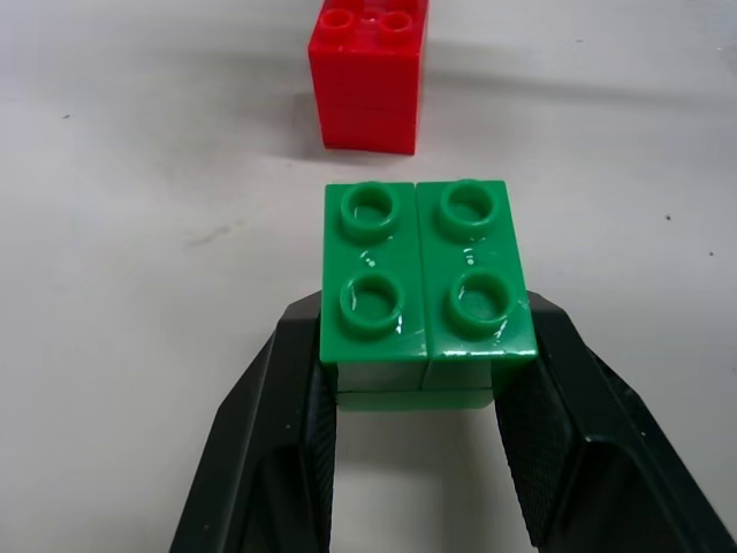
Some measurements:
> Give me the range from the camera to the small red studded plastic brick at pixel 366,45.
11.9cm from the camera.
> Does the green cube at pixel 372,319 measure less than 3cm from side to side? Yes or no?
yes
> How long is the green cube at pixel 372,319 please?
Roughly 3.7cm at its longest.
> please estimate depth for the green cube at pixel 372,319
Maybe 7.3cm.
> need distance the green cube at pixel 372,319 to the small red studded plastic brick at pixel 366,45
Best guess: 8.2cm.
